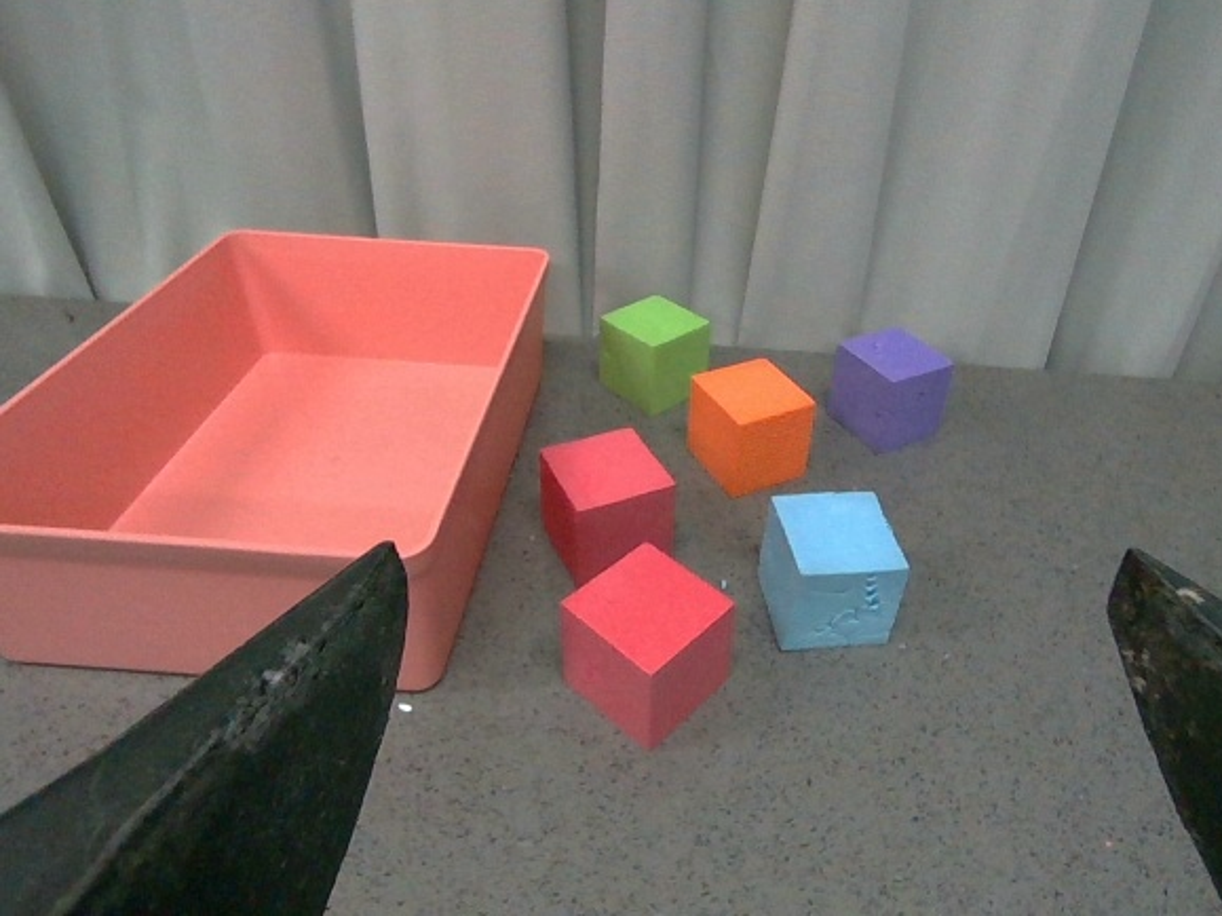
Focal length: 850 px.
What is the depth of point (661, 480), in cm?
47.1
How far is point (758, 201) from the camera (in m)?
0.68
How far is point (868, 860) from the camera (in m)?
0.36
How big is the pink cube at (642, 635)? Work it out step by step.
True size ≈ 8.3 cm
Edge pixels: (584, 586), (711, 694)
Size in pixels = sqrt((711 - 584)^2 + (694 - 586)^2) = 167 px
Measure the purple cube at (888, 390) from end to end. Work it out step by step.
True size ≈ 9.2 cm
Edge pixels: (879, 449), (899, 330)
Size in pixels = sqrt((899 - 879)^2 + (449 - 330)^2) = 121 px
